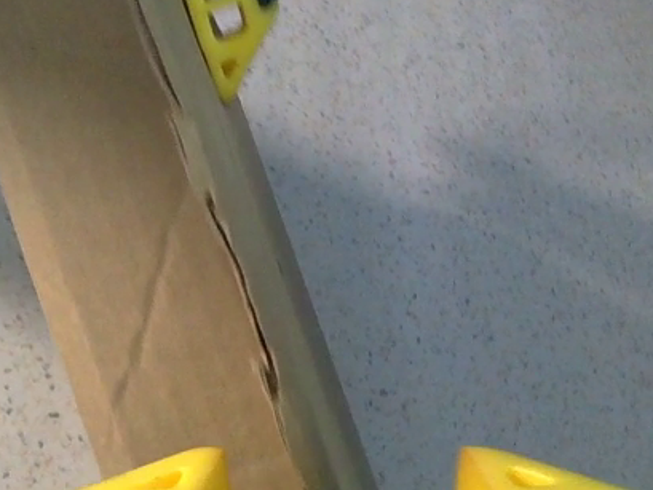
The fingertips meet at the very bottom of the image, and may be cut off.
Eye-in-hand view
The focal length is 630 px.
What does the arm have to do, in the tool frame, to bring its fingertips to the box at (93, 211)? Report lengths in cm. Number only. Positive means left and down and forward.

[+5.0, -2.3, +4.8]

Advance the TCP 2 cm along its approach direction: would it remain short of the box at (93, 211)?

Yep.

